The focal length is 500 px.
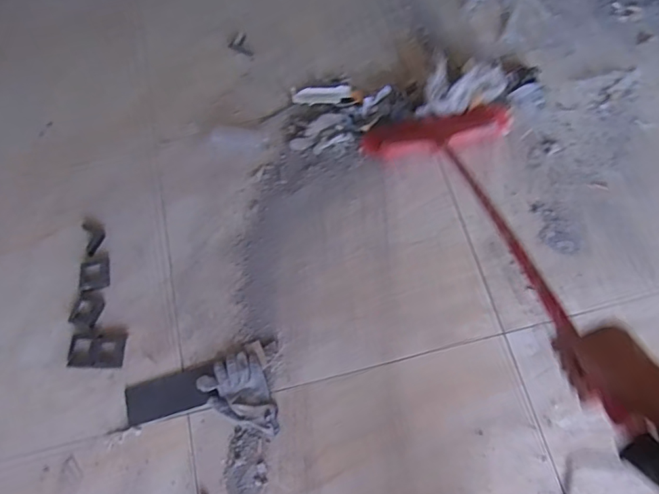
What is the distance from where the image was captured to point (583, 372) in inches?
19.54

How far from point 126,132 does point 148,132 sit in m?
0.06

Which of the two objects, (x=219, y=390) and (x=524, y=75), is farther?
(x=524, y=75)

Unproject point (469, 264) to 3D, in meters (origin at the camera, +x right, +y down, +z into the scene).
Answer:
(0.347, 0.043, 1.228)

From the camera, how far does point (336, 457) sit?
111.3 centimetres

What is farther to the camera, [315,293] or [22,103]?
[22,103]

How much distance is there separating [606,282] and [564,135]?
0.40 meters

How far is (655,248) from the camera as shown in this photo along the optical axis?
3.871 feet

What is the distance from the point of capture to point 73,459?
3.686ft

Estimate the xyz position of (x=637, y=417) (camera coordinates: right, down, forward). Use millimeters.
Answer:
(271, 151, 438)

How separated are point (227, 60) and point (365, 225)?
0.63m

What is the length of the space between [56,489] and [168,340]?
39.4cm

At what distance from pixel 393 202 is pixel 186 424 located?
0.74m

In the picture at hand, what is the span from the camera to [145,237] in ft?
4.22

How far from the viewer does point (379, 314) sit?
120.3 cm

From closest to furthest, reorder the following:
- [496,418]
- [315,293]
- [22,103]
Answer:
[496,418], [315,293], [22,103]

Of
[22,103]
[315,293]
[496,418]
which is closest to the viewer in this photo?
[496,418]

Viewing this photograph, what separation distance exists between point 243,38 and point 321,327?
858mm

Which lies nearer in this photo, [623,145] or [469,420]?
[469,420]

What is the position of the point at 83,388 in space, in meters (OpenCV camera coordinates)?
(-0.577, 0.332, 1.166)

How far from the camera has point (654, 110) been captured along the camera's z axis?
128.4 cm

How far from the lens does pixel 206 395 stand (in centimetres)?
115.6

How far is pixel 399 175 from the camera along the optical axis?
51.43 inches
